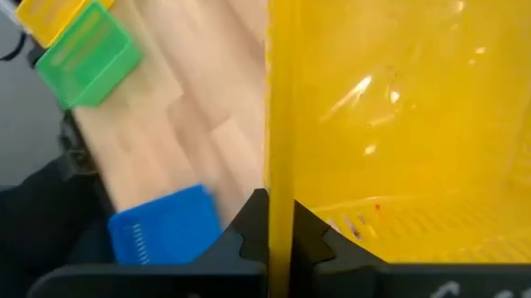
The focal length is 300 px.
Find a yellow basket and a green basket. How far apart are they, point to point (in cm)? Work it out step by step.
Yellow basket: at (56, 0), depth ≈ 55.6 cm
Green basket: at (93, 55), depth ≈ 54.0 cm
Difference across the image ≈ 13.5 cm
Depth difference = 55.6 - 54.0 = 1.6 cm
Distance = sqrt(difference across the image^2 + depth difference^2) = sqrt(13.5^2 + 1.6^2) = 13.6 cm
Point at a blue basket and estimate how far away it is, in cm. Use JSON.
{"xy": [165, 230], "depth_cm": 46.2}
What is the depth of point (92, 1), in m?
0.481
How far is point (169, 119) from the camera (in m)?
0.486
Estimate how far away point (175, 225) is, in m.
0.459
